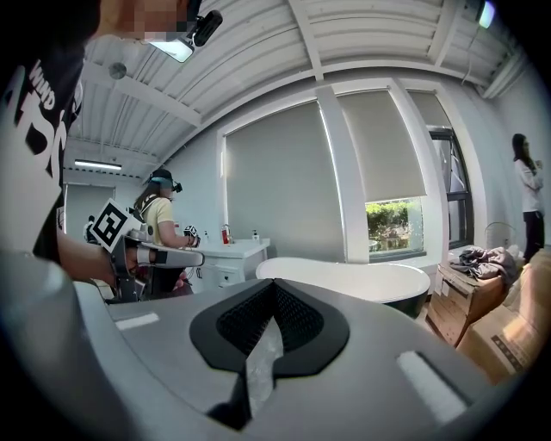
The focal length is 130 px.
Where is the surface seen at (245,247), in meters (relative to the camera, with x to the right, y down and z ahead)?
(-0.294, 0.295, 1.202)

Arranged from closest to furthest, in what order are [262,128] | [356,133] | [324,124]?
[356,133], [324,124], [262,128]

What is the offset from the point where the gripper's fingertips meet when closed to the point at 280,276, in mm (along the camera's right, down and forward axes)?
(39, 486, 1012)

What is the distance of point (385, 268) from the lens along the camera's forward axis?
0.903 meters

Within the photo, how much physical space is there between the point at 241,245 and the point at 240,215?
1.716ft

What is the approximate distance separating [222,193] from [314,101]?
1.798 metres

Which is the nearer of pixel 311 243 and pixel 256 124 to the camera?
pixel 311 243

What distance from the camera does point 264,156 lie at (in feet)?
5.274

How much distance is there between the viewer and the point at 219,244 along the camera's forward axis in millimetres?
1529

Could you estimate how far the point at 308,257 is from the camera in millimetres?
1405

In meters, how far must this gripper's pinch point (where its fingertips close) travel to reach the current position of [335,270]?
1.214

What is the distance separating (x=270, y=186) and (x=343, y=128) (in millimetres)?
1035

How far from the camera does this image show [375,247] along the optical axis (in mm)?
1276

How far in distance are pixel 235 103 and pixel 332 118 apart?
1.298 metres

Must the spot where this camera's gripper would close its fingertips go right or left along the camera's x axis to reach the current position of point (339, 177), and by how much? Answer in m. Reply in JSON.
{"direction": "right", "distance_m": 0.602}

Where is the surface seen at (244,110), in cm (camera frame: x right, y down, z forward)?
(-47.5, -154.2, 155.9)

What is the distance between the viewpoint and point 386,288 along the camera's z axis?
85.3cm

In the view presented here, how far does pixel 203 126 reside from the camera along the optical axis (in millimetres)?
1712

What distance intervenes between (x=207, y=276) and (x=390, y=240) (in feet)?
6.634

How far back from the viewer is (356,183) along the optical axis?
1.072 m

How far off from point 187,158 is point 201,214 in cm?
124.1

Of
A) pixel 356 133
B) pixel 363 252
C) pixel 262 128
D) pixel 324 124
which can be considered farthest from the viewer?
pixel 262 128

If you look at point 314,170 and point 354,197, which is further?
point 314,170

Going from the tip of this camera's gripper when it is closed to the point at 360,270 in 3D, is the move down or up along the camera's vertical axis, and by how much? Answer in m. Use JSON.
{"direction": "down", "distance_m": 0.425}

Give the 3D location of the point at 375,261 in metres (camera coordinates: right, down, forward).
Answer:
(1.086, 0.492, 1.186)

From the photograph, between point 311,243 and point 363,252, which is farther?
point 311,243

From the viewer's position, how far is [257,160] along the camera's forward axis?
1648 mm
